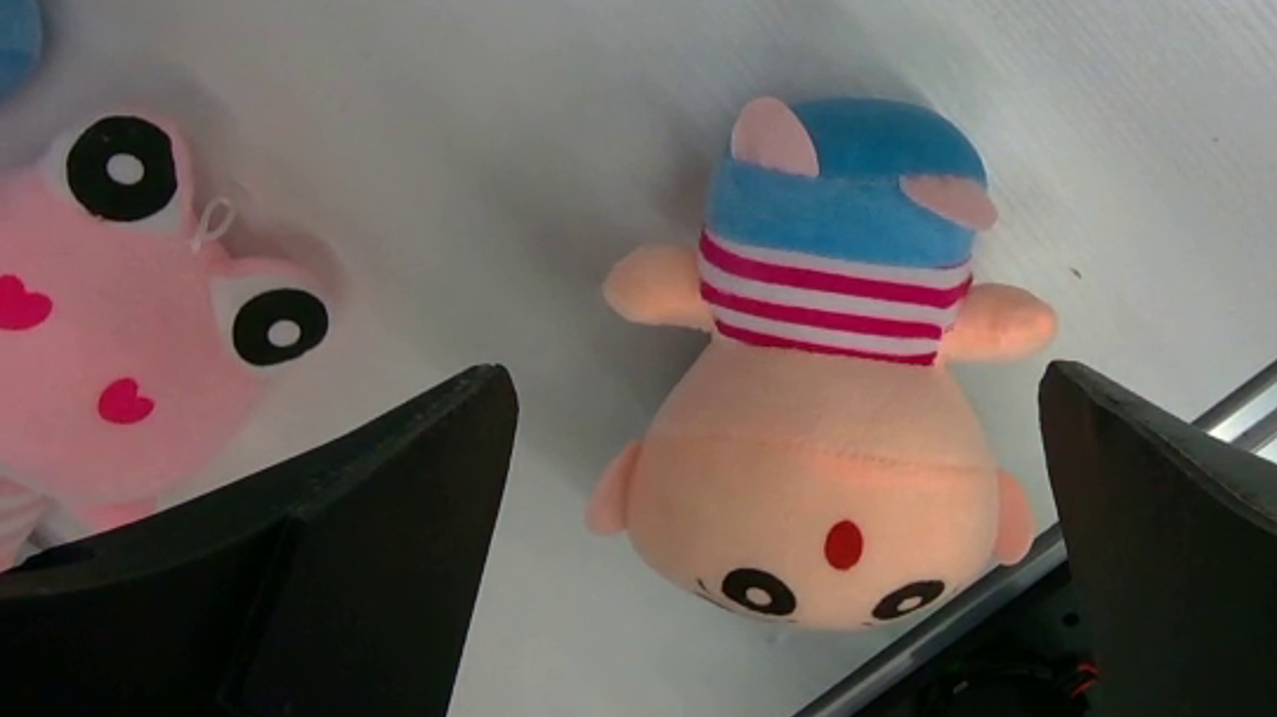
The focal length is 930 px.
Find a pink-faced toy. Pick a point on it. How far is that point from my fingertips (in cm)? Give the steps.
Where the fingertips would meet: at (773, 389), depth ~ 14.9 cm
Pink-faced toy: at (815, 482), depth ~ 25.0 cm
Ahead = object depth - fingertip depth = 25.0 - 14.9 = 10.1 cm
Right of the fingertips ~ 1.2 cm
Down from the fingertips ~ 3.8 cm
Distance = sqrt(ahead**2 + right**2 + down**2) = sqrt(10.1**2 + 1.2**2 + 3.8**2) = 10.9 cm
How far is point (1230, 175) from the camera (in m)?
0.315
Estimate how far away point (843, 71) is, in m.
0.306
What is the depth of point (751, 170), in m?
0.258
